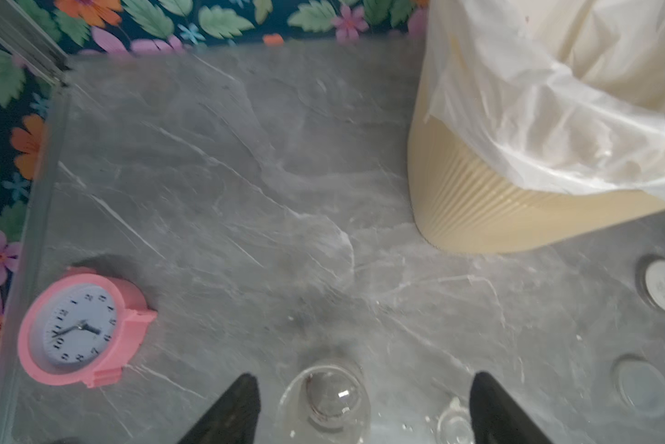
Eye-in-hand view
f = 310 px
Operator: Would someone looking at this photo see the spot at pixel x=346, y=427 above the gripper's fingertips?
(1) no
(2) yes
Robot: (1)
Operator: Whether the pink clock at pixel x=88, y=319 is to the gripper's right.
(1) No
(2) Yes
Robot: (1)
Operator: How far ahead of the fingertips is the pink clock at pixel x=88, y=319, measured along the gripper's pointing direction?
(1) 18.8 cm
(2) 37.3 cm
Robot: (1)
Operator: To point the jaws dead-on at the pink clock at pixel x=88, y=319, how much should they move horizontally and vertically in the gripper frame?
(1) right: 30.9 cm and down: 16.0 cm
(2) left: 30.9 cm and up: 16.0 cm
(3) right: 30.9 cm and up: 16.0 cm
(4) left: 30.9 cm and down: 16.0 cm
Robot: (4)
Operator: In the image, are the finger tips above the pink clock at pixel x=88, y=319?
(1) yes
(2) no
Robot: (2)
